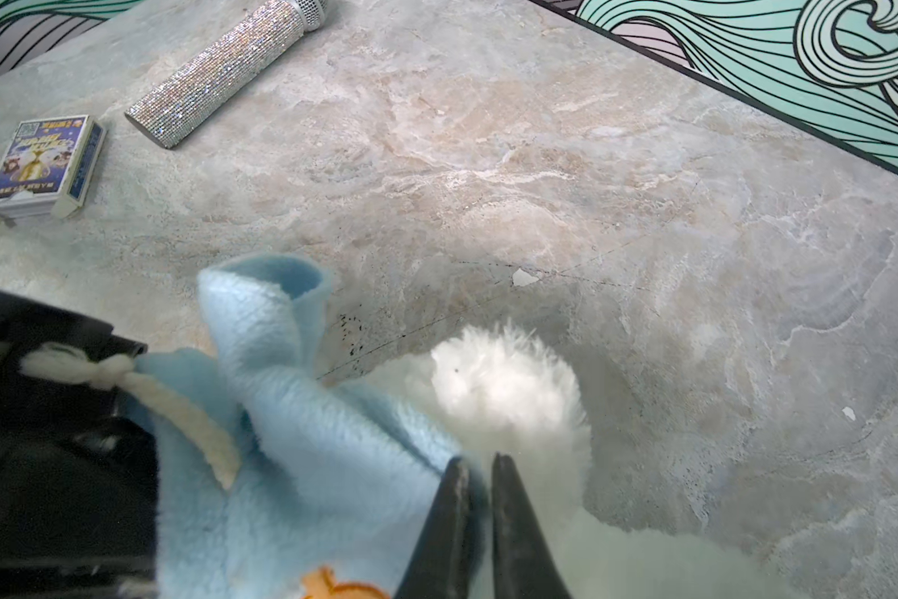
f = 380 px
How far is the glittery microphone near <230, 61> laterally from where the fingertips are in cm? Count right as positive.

-23.5

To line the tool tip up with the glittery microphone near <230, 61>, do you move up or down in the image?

up

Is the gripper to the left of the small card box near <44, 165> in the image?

No

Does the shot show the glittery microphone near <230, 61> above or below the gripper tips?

Above

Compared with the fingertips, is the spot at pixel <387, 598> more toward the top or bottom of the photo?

Bottom

